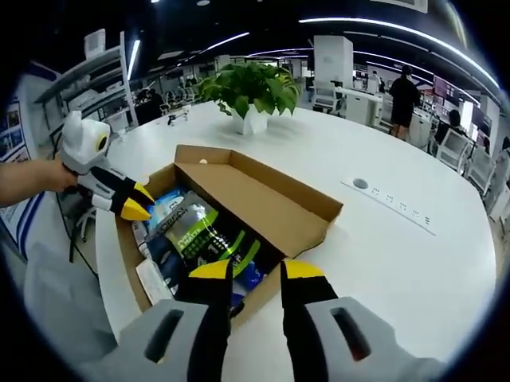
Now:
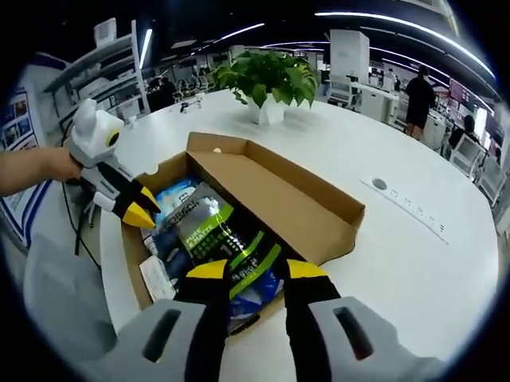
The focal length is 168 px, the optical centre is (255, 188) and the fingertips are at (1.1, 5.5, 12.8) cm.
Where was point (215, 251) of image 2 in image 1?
[203, 250]
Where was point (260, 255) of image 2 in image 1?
[243, 252]
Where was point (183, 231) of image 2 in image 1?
[174, 235]
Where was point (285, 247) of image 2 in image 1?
[264, 243]
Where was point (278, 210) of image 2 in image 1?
[259, 212]
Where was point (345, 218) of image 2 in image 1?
[323, 216]
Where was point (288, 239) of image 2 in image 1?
[269, 236]
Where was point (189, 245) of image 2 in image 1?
[180, 247]
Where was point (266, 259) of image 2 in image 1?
[248, 254]
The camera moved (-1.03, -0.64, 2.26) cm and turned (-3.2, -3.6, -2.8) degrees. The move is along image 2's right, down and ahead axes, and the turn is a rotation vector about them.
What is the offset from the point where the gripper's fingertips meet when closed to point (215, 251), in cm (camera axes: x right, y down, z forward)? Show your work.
Same point in image 1: (203, 250)
Lens distortion: too large to triangulate
Depth ≈ 16.9 cm
Right of the camera ≈ -4.3 cm
Down from the camera ≈ 6.8 cm
Offset = (right, down, depth) - fingertips = (-4.3, 6.8, 16.9) - (1.1, 5.5, 12.8) = (-5.4, 1.3, 4.1) cm
Between the fingers? no
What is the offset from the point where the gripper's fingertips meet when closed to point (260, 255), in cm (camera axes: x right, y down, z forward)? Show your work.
Same point in image 1: (243, 252)
Lens distortion: small
Corrected for the turn = (243, 252) rotated by (3.2, 3.6, 2.8) degrees = (251, 241)
Disparity in y = 241 - 255 = -14 px
Pixels from centre = 241 - 188 = 53 px
Depth = (focal length × move down - pixels from centre × move ahead) / disparity = (168 × (-0.64) - 53 × 2.26) / (-14) = (-107.52 - 119.78) / (-14) = -227.3 / (-14) = 16.2 cm
Right of the camera ≈ 0.5 cm
Down from the camera ≈ 7.0 cm
Offset = (right, down, depth) - fingertips = (0.5, 7.0, 16.2) - (1.1, 5.5, 12.8) = (-0.6, 1.5, 3.4) cm
Between the fingers? no
